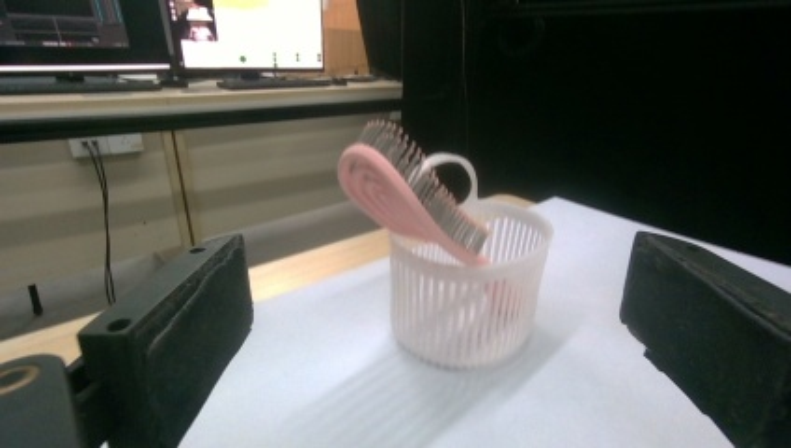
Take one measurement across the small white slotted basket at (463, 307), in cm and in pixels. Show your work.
Physical size ≈ 11.4 cm
Edges: (392, 253), (540, 284)
Size in pixels = sqrt((540 - 392)^2 + (284 - 253)^2) = 151 px
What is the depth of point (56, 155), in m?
1.07
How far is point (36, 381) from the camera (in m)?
0.05
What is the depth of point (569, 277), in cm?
43.5
